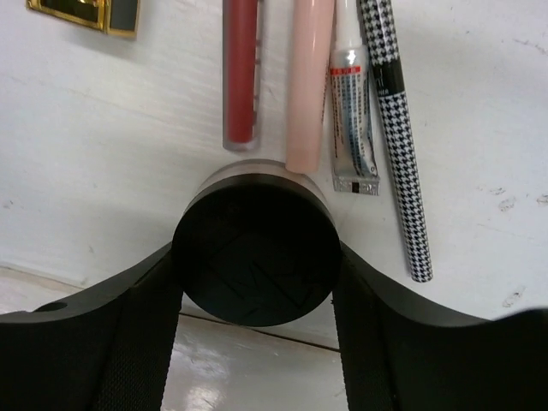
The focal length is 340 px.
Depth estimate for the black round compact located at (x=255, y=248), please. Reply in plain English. The black round compact located at (x=255, y=248) has a depth from the camera of 12.1 cm.
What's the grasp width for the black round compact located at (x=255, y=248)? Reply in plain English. From the image, the width of the black round compact located at (x=255, y=248) is estimated at 6.1 cm.
